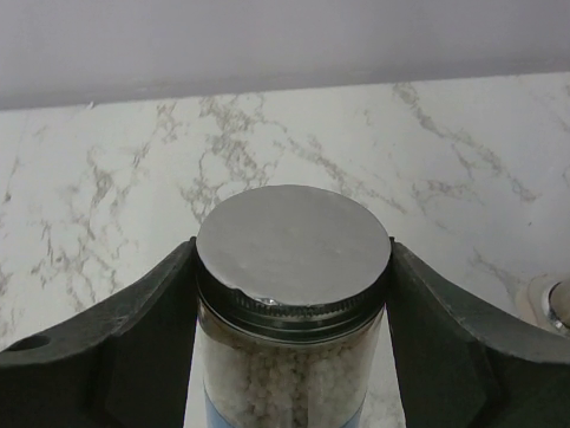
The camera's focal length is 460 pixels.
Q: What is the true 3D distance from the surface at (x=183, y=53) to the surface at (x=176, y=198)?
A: 12.3 centimeters
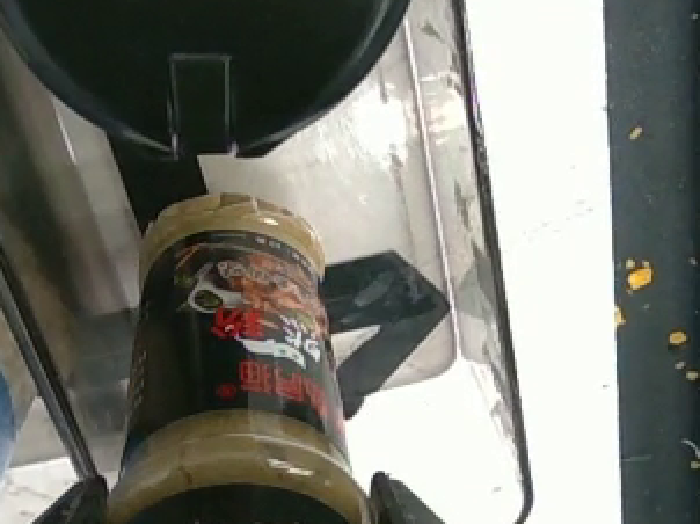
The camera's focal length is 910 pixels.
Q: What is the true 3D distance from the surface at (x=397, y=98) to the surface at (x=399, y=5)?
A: 11.2 centimeters
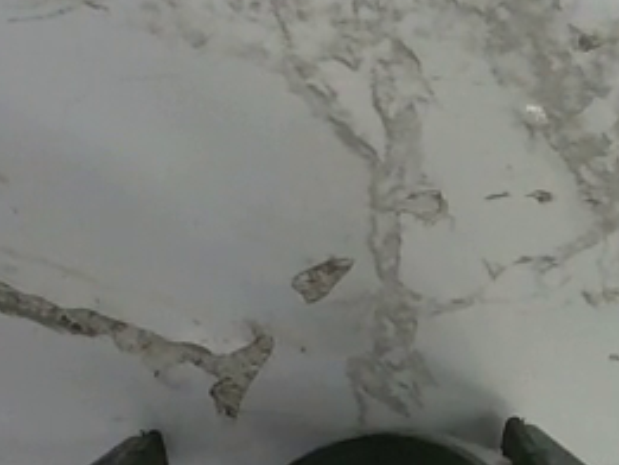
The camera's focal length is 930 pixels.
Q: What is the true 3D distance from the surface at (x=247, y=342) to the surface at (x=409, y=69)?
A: 4.7 centimeters
